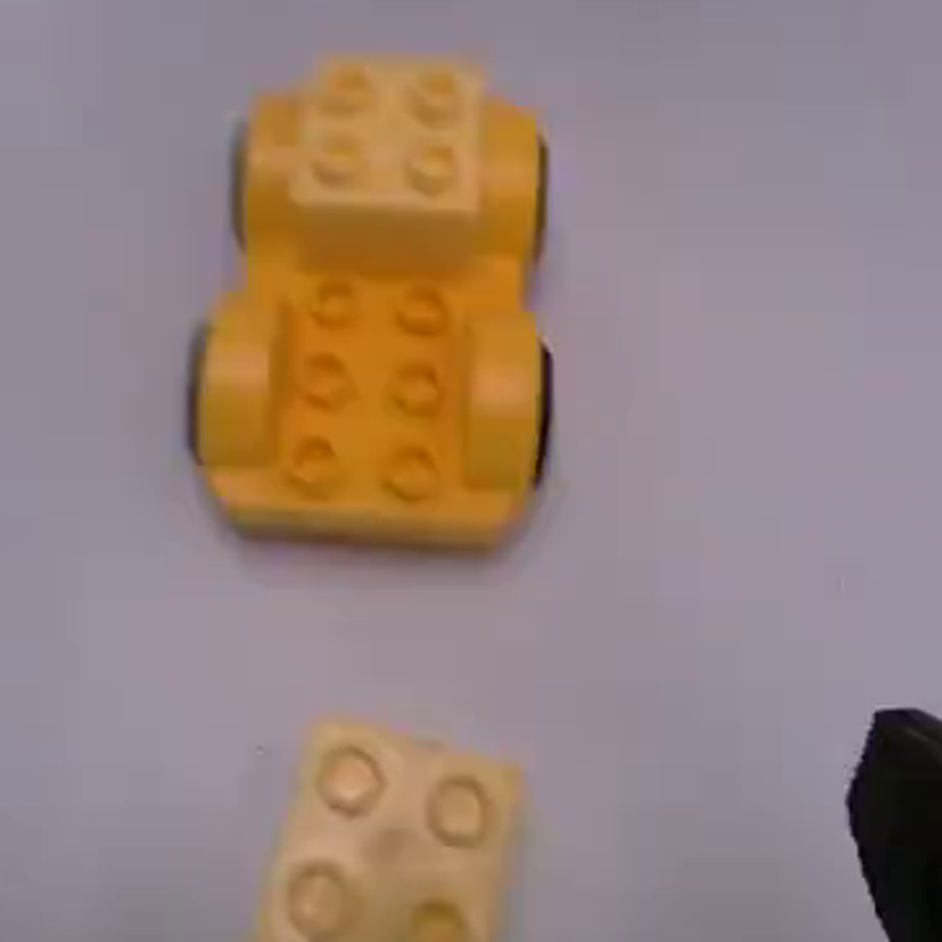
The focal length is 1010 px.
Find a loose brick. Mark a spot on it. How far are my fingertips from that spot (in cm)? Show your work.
Where the fingertips would meet: pixel (381, 775), depth ≈ 9.5 cm
Loose brick: pixel (384, 871), depth ≈ 14.0 cm
Forward = object depth - fingertip depth = 14.0 - 9.5 = 4.5 cm
Right of the fingertips ≈ 0.1 cm
Down from the fingertips ≈ 3.0 cm
Distance = √(forward² + right² + down²) = √(4.5² + 0.1² + 3.0²) = 5.4 cm
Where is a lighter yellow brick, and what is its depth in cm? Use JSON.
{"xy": [389, 163], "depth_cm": 17.8}
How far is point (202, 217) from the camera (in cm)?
21.8
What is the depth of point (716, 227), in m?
0.22
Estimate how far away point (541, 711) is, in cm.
17.0
